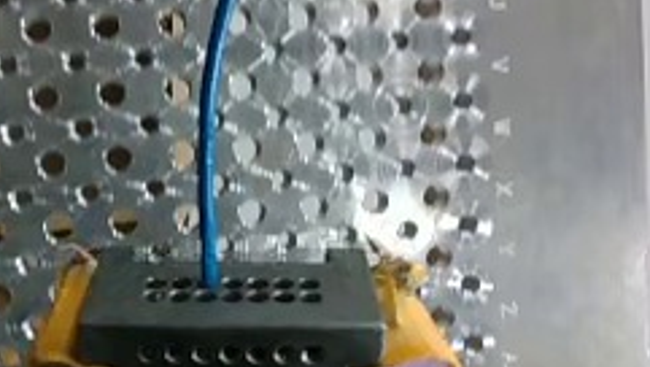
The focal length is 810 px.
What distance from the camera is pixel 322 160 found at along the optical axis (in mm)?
268

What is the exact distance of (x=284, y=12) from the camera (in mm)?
261

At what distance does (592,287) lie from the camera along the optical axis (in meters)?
0.294

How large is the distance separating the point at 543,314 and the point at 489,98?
0.077 metres

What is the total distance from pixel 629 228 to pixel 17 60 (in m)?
0.212

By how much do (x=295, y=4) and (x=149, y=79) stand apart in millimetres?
52

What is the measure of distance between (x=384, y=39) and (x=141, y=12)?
0.078 m

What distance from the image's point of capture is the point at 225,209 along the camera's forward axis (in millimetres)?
262

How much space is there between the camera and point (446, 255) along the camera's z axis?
281mm

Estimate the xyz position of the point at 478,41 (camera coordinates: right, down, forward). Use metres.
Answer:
(0.049, -0.046, 0.277)

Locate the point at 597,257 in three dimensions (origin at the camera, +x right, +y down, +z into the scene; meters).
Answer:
(0.094, 0.026, 0.294)

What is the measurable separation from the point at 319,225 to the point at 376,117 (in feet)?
0.130

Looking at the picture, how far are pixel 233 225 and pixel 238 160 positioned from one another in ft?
0.069

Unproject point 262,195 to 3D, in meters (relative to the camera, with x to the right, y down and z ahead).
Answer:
(-0.020, 0.004, 0.266)

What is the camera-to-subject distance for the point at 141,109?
0.250 metres

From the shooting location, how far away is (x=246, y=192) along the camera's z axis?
0.867ft

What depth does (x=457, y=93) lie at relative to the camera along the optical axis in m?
0.277

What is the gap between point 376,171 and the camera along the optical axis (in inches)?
10.73
